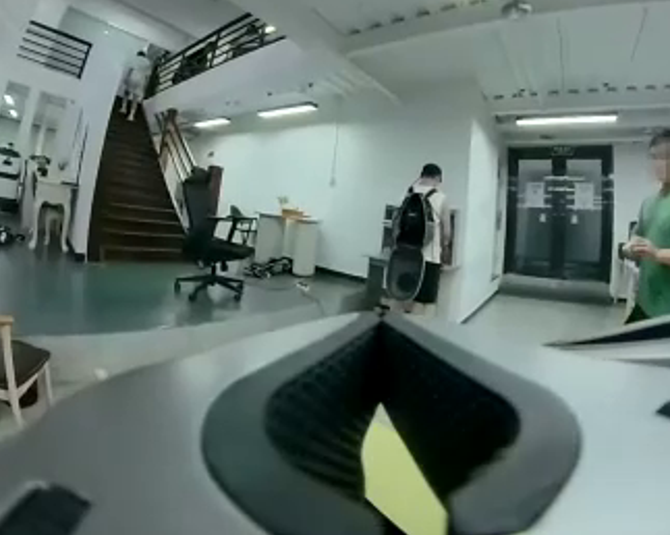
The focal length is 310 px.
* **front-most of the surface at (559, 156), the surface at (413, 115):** The surface at (413, 115)
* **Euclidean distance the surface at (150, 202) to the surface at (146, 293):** 6 feet
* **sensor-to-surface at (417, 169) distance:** 10 feet
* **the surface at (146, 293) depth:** 8 feet
